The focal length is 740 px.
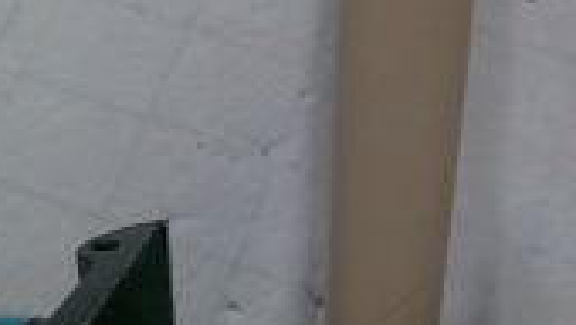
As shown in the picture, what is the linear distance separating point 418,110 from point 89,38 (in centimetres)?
6.1

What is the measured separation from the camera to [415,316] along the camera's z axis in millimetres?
102

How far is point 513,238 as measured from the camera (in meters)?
0.124

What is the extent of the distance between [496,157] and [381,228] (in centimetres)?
3.5

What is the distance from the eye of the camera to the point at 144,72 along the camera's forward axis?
0.134 meters

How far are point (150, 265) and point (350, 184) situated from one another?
36 millimetres

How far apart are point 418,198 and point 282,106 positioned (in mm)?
34

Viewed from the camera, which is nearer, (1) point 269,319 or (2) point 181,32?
(1) point 269,319

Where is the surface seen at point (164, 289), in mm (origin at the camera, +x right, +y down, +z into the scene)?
(-16, 16, 93)

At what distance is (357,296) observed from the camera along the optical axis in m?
0.104

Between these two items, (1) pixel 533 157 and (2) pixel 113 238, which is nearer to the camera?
(2) pixel 113 238

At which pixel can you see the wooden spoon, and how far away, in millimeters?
(398, 170), 111 millimeters

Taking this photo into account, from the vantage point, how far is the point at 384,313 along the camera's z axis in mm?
102

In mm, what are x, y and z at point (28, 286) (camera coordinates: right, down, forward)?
(-41, 20, 117)

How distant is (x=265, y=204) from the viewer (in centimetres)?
12.5

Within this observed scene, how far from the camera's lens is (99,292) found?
0.248 feet

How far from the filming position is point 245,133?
0.130m

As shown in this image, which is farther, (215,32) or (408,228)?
(215,32)
